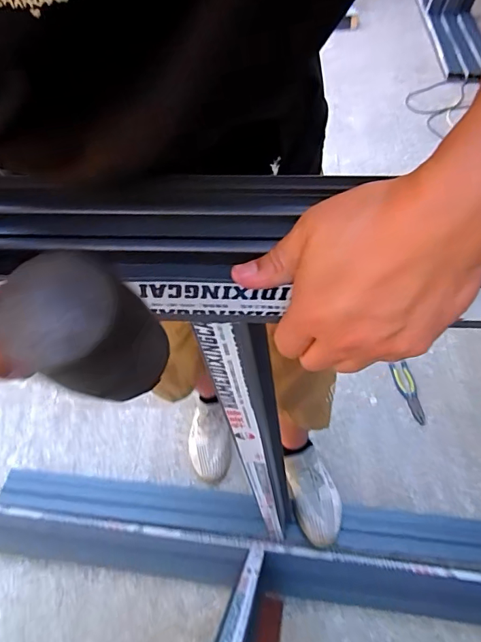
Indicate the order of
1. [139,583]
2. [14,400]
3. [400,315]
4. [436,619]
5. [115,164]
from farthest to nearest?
[14,400], [139,583], [436,619], [115,164], [400,315]

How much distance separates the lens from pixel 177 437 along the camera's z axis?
1.281 m

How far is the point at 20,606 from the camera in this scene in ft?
3.760

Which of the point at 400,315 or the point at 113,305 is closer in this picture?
the point at 113,305

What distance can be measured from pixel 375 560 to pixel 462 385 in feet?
1.724

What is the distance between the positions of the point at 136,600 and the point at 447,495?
78.0cm

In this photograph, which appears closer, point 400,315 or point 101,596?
point 400,315

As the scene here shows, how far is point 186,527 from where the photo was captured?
1.140m

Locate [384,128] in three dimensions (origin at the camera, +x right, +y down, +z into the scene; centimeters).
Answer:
(65.8, -88.9, 190.3)

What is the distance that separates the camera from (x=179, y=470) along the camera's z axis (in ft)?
4.051

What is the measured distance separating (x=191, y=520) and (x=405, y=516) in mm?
530

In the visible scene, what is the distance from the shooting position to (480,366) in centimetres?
128.7

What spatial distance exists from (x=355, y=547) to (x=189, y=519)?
1.343 feet

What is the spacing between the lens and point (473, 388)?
1258 mm

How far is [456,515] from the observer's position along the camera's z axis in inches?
43.62

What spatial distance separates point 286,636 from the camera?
3.440ft

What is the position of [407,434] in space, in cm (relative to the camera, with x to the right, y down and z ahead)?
(45.6, 30.0, 120.8)

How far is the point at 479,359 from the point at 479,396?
11.6 cm

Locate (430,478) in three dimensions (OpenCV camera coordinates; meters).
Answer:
(0.490, 0.396, 1.155)

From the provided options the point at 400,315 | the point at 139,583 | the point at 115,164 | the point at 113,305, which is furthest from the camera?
the point at 139,583

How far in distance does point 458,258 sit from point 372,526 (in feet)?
3.539

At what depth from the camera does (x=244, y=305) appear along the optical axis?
1.040ft

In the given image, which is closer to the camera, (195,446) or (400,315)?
(400,315)
